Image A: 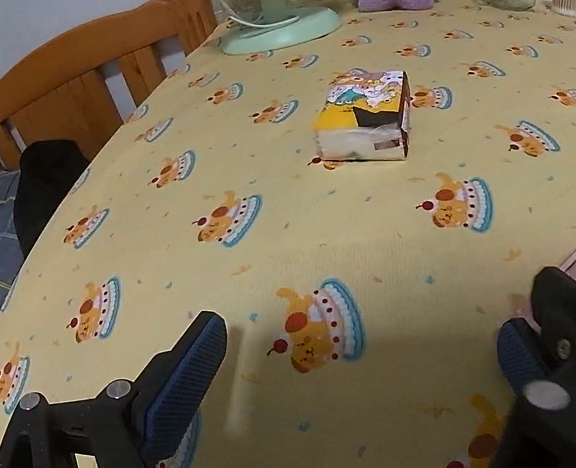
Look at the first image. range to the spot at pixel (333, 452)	3.8 in
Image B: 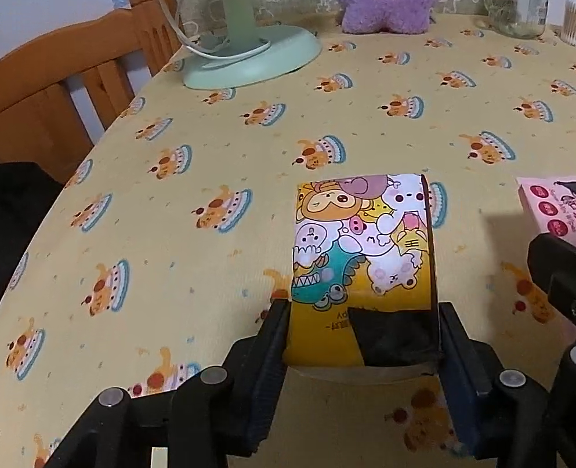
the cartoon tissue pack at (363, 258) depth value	4.4 in
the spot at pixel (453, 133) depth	9.1 in
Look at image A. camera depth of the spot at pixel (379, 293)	5.3 in
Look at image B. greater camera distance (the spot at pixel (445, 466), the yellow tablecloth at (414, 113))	the yellow tablecloth at (414, 113)
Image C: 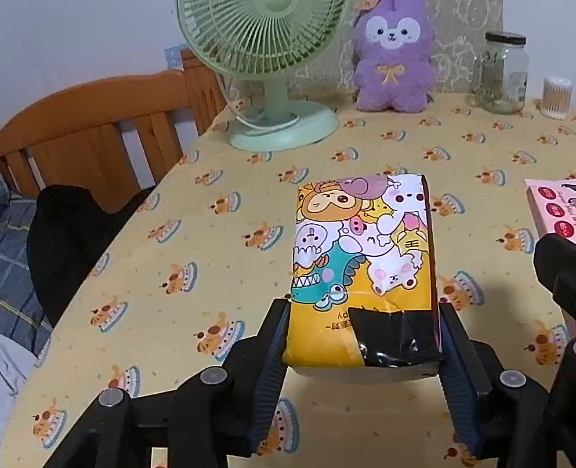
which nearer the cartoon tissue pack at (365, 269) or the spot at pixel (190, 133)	the cartoon tissue pack at (365, 269)
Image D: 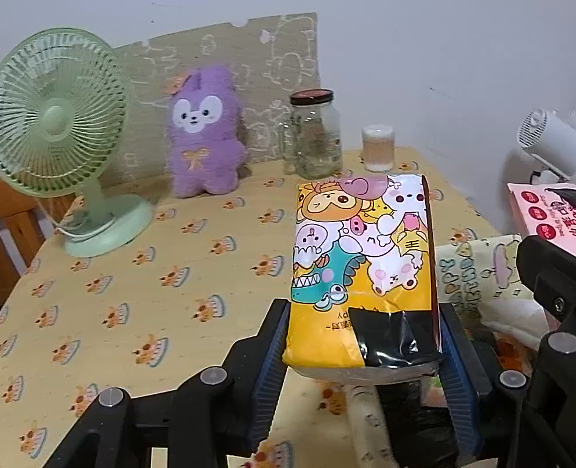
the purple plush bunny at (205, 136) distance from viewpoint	22.1 in
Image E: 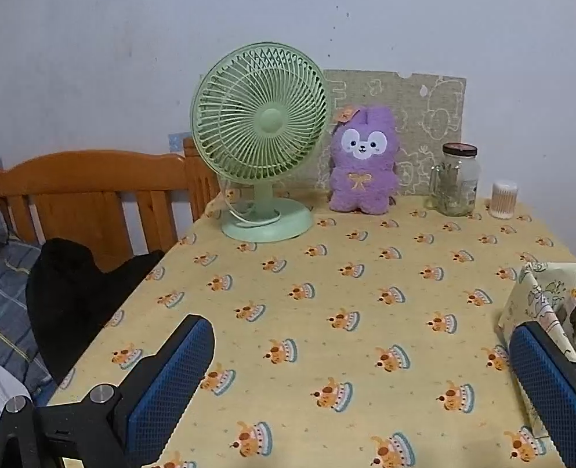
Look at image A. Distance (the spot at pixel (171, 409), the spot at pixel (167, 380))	0.3 in
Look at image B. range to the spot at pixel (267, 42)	14.9 in
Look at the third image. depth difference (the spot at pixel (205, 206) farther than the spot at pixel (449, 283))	5.9 in
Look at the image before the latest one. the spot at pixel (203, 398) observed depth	2.9 in
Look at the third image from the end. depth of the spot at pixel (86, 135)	31.0 in
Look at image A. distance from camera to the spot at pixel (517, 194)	5.8 in
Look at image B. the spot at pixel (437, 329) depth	3.8 in
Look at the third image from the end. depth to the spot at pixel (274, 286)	11.3 in
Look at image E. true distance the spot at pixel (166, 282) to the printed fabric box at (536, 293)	18.6 in
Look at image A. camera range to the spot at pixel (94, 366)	5.6 in
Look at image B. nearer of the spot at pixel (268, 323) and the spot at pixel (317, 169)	the spot at pixel (268, 323)
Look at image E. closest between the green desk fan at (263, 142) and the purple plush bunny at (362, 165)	the green desk fan
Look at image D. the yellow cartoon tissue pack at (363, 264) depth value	4.4 in
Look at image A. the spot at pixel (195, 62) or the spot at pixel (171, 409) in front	the spot at pixel (171, 409)
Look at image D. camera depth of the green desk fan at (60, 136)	14.4 in
